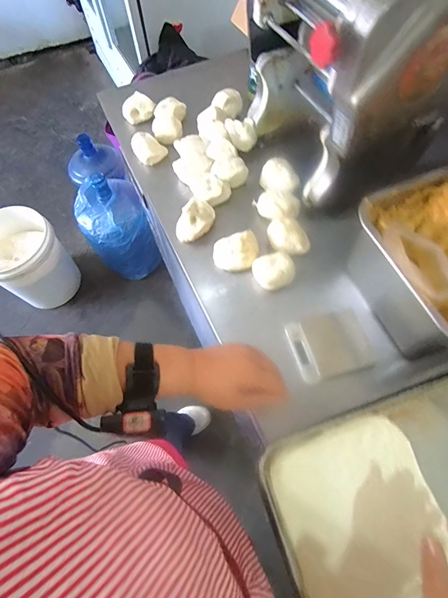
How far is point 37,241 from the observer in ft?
4.112

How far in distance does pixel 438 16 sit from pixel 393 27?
51 millimetres

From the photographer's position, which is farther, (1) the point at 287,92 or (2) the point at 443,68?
(1) the point at 287,92

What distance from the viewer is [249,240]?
602mm

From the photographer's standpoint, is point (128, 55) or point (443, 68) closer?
point (443, 68)

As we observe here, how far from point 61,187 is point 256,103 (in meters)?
1.582

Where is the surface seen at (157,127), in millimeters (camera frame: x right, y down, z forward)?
(-156, -399, 756)

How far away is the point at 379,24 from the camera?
1.210 ft

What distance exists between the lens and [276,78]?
2.137 ft

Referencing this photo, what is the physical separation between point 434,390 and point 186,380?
0.360 m

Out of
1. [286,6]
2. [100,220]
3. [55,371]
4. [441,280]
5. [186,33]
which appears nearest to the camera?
[55,371]

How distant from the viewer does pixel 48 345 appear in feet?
1.091

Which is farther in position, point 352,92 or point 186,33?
point 186,33

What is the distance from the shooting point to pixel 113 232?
1216 mm

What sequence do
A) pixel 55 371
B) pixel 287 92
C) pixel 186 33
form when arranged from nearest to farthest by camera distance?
pixel 55 371, pixel 287 92, pixel 186 33

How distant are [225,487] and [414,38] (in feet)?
3.948

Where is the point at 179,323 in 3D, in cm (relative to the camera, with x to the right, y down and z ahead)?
(-18.8, 10.4, 135.8)

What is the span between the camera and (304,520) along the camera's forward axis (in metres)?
0.409

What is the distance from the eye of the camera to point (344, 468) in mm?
433

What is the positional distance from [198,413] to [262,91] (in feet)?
3.448

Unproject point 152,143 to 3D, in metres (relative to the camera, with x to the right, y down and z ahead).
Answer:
(-0.156, -0.339, 0.706)

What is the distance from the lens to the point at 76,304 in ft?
4.933

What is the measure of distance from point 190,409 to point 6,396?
105.4cm
